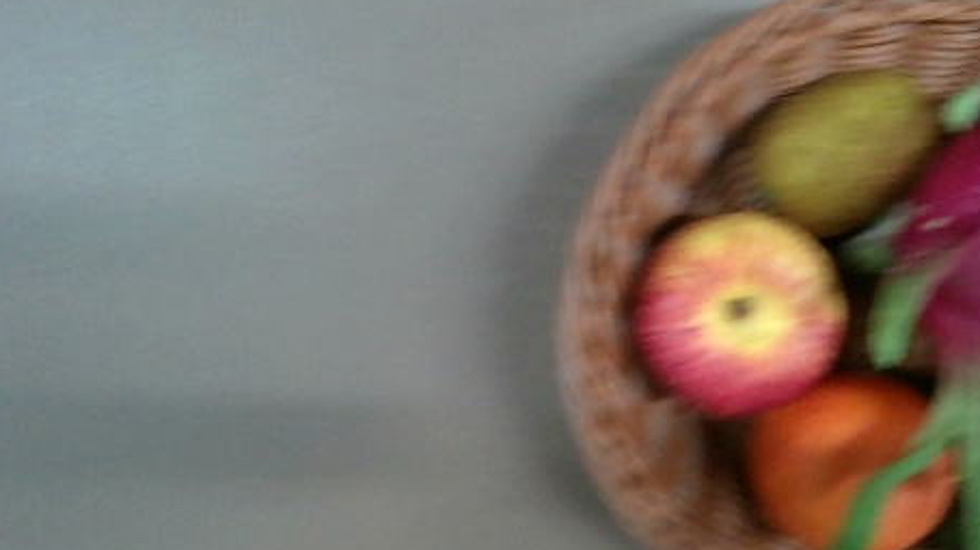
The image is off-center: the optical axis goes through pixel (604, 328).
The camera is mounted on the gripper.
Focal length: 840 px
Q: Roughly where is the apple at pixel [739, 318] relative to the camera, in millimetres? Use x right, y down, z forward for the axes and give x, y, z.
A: (45, -3, 280)
